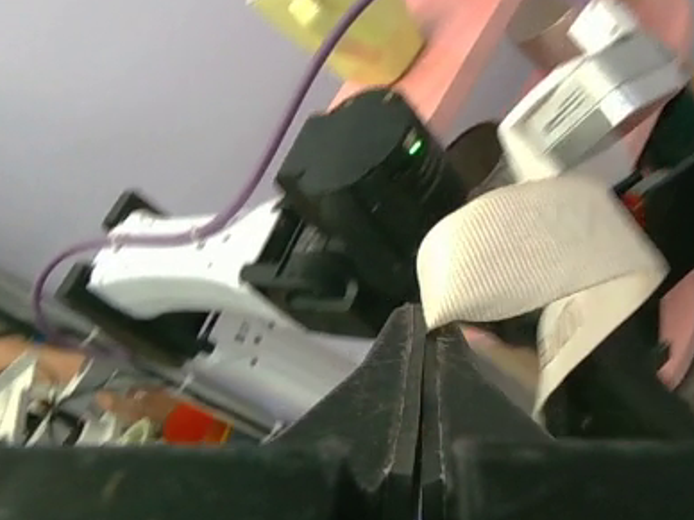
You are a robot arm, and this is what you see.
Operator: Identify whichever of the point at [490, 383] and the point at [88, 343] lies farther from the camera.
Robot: The point at [88, 343].
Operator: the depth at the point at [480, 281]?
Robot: 13.5 centimetres.
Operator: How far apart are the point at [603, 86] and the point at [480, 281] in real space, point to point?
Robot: 11.5 centimetres.
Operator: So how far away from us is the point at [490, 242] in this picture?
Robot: 13.7 centimetres.
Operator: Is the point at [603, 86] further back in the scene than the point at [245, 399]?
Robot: No.
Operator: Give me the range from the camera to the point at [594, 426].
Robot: 23.6 centimetres.
